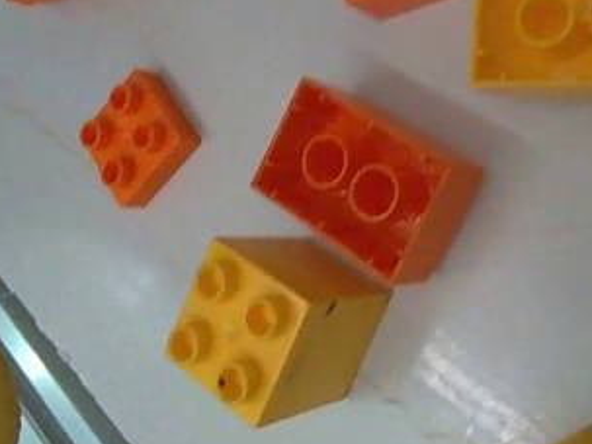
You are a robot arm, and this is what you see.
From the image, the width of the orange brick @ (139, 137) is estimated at 3.1 centimetres.
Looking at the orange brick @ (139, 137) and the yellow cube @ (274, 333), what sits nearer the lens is the yellow cube.
